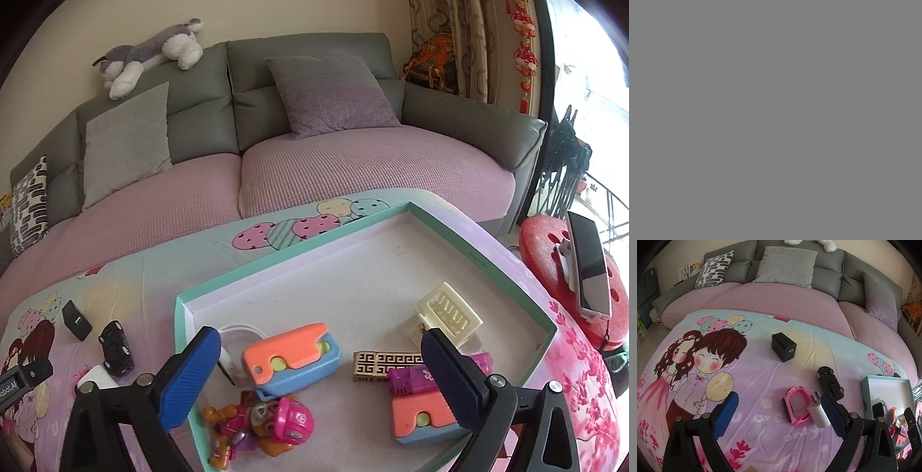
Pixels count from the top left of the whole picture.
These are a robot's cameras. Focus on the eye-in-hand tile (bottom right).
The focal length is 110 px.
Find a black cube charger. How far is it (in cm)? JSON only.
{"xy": [784, 347], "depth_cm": 20.6}
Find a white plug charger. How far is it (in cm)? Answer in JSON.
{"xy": [818, 414], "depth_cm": 14.3}
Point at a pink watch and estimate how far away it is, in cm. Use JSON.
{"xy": [796, 405], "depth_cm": 18.3}
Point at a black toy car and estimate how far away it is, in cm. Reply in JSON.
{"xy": [830, 382], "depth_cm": 18.6}
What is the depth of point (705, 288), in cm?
62.0
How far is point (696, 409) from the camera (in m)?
0.154
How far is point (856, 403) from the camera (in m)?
0.183
